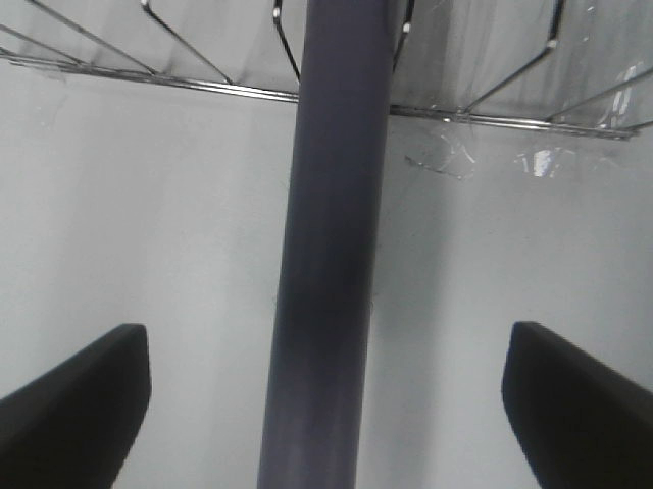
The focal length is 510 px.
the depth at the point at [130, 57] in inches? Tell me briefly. It's roughly 10.2 inches from the lens.
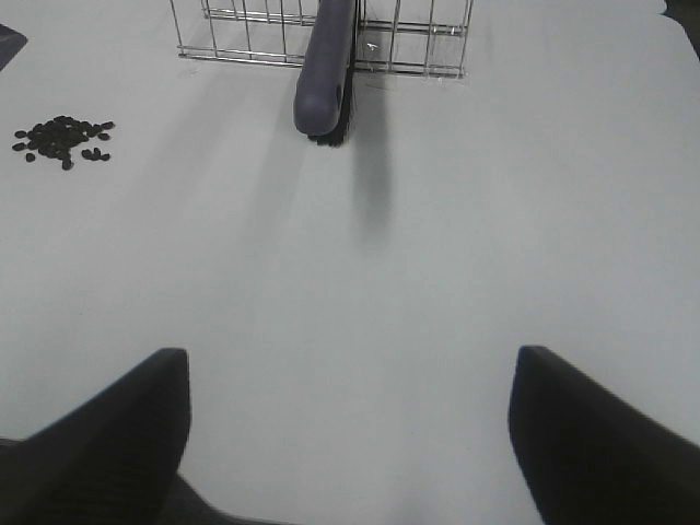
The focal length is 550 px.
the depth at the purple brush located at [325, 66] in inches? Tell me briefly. It's roughly 13.7 inches from the lens.
